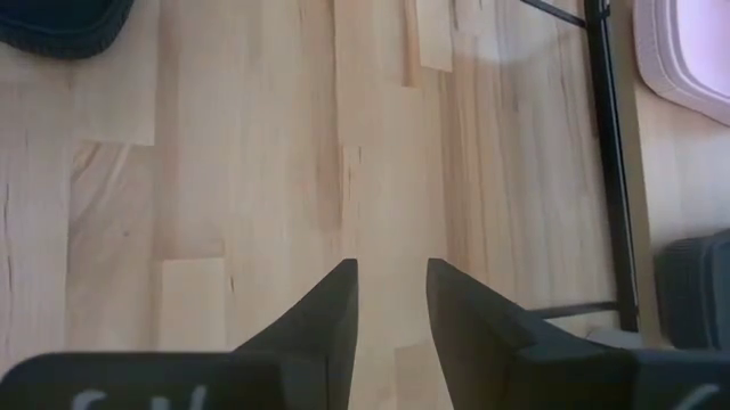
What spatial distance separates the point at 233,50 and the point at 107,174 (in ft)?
0.424

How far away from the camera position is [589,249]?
45.3 centimetres

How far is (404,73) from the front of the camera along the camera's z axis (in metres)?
0.361

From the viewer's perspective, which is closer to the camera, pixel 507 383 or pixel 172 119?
pixel 507 383

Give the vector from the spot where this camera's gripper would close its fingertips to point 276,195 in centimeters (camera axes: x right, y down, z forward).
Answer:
(-7.7, -2.7, 18.1)

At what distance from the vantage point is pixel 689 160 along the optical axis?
307 mm

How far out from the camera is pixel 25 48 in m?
0.216

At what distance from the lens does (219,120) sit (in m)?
0.277

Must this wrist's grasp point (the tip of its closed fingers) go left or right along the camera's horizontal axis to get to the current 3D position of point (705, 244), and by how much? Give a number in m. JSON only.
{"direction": "right", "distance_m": 0.216}

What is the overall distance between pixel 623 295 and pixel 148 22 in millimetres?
571

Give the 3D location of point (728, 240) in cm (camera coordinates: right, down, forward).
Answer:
(24.1, 2.3, 24.3)

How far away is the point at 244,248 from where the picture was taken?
0.900 ft

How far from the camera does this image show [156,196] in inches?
9.92

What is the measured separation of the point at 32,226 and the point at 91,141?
6.1 cm

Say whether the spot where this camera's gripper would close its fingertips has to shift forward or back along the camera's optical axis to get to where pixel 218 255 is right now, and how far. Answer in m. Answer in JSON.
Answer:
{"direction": "forward", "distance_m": 0.156}

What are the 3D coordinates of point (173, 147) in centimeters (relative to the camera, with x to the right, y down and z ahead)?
(-13.3, -4.2, 26.1)

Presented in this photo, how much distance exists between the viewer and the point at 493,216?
39.1cm

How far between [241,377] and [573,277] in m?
0.481

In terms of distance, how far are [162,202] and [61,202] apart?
0.056m

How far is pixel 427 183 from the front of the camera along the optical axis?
1.170 ft

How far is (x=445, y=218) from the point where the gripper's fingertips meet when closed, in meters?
0.262

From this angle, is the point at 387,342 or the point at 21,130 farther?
the point at 387,342

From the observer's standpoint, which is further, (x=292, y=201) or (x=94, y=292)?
(x=292, y=201)

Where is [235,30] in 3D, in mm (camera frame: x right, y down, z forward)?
(-100, -139, 291)

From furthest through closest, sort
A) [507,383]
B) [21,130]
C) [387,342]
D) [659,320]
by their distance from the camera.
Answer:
[387,342] → [659,320] → [21,130] → [507,383]

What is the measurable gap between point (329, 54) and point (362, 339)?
0.810 feet

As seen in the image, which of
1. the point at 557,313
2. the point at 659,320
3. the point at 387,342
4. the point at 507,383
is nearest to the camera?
the point at 507,383
